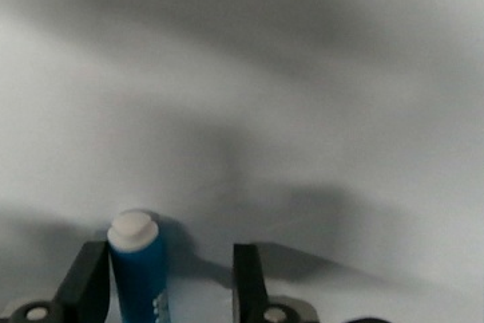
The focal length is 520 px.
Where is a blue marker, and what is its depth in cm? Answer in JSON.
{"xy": [138, 251], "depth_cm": 14.8}
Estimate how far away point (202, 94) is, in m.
0.15
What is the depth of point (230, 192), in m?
0.16
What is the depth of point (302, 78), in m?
0.14
